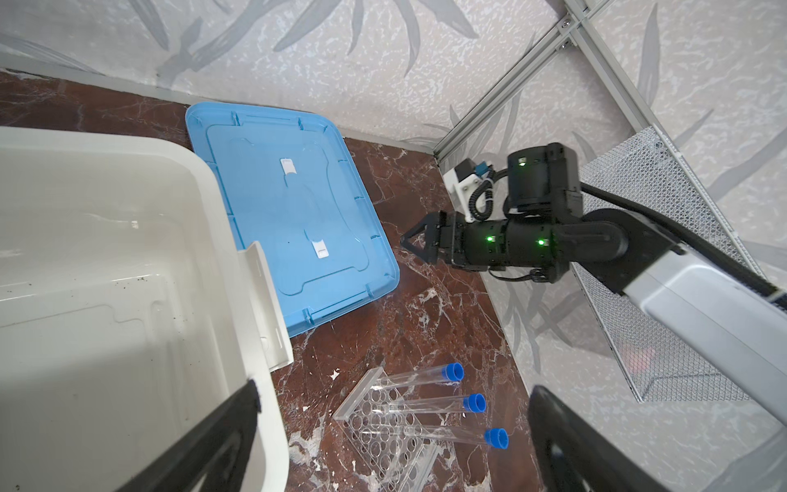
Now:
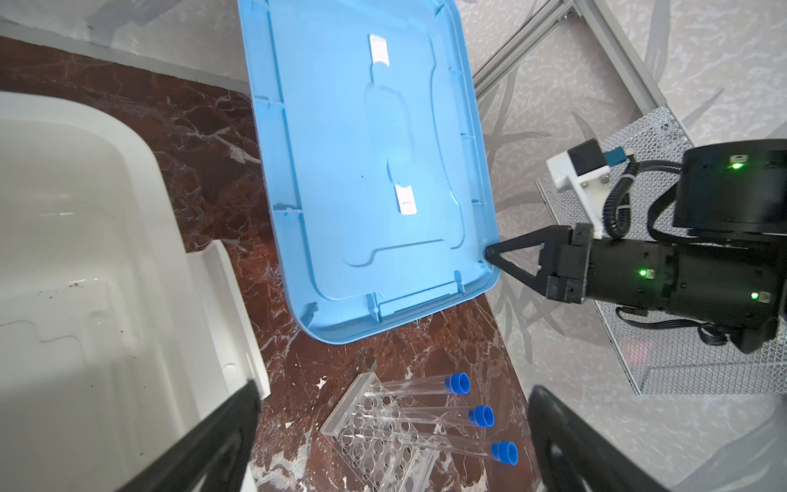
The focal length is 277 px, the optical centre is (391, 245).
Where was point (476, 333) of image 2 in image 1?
[482, 341]
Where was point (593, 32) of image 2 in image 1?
[588, 60]
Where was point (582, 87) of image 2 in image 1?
[581, 109]
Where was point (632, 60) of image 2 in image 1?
[624, 84]
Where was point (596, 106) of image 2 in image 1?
[595, 126]
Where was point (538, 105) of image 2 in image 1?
[540, 125]
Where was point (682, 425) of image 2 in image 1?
[692, 438]
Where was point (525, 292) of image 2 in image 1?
[532, 303]
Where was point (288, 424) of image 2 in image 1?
[305, 408]
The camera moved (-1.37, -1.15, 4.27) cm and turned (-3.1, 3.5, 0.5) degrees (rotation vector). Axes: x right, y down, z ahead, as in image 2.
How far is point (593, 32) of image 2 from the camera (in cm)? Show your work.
Match in image 1: (588, 60)
Lens distortion: small, but non-square pixels can throw off triangulation
Depth by eye ≈ 46.5 cm
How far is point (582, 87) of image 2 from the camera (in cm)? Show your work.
Match in image 1: (581, 109)
Lens distortion: small, but non-square pixels can throw off triangulation
Depth by eye ≈ 50.9 cm
